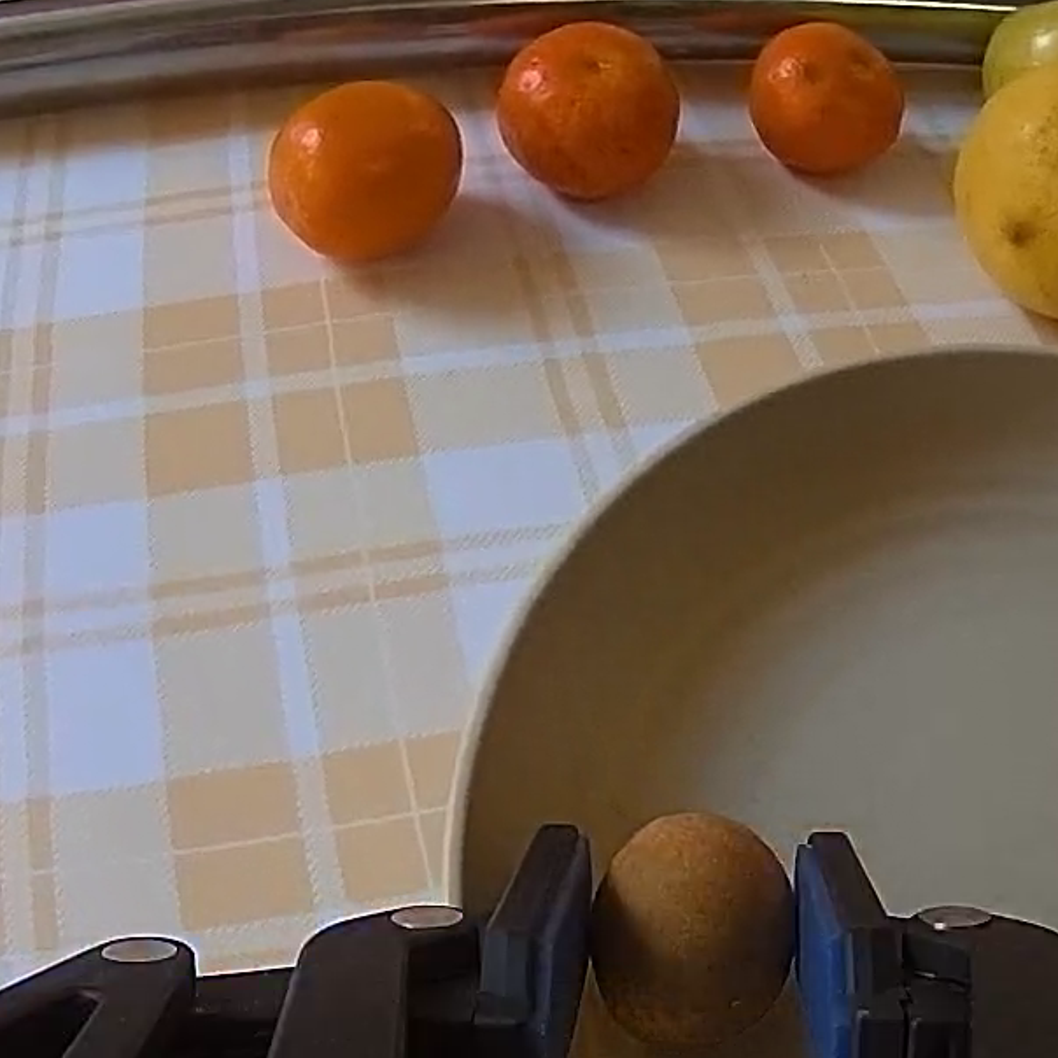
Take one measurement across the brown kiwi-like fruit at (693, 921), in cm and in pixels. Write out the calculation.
True span ≈ 2.7 cm
Edge pixels: (693, 813), (693, 1048)
Span in pixels = 1048 - 813 = 235 px
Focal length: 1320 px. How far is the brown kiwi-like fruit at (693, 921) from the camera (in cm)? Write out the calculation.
Distance from the camera = focal length · true span / span in pixels = 1320 · 2.7 / 235 = 15.2 cm
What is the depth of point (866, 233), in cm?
28.1
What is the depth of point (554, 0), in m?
0.285
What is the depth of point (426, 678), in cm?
20.0
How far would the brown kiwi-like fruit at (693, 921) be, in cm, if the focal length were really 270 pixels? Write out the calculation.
Distance from the camera = focal length · true span / span in pixels = 270 · 2.7 / 235 = 3.1 cm
